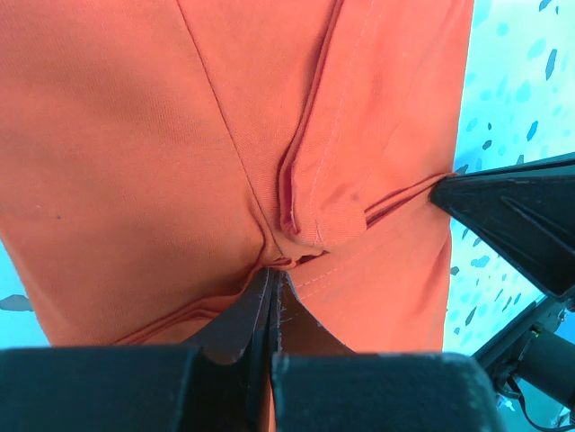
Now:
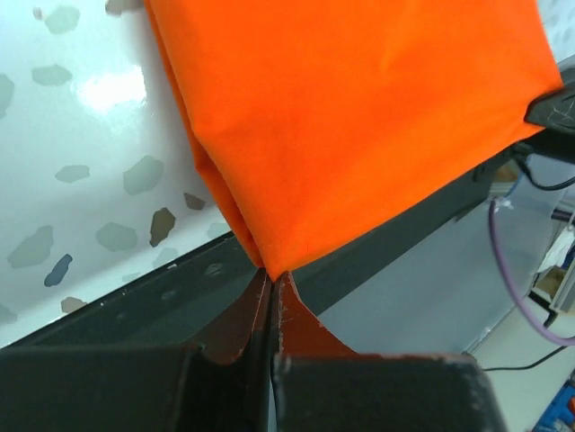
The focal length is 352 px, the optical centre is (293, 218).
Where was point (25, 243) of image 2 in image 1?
out of view
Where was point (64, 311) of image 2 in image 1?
out of view
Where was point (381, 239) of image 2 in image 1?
out of view
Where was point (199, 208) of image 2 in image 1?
out of view
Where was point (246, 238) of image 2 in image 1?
moved
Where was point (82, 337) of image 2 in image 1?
out of view
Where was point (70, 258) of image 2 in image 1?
out of view
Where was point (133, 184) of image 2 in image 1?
out of view
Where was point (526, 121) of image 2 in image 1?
moved
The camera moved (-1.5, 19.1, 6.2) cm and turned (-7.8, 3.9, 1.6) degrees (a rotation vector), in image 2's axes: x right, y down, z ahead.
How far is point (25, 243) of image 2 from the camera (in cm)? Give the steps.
Same point in image 1: out of view, so can't triangulate
Depth ≈ 13.6 cm
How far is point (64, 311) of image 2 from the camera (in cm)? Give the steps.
Same point in image 1: out of view, so can't triangulate
Depth ≈ 15.7 cm
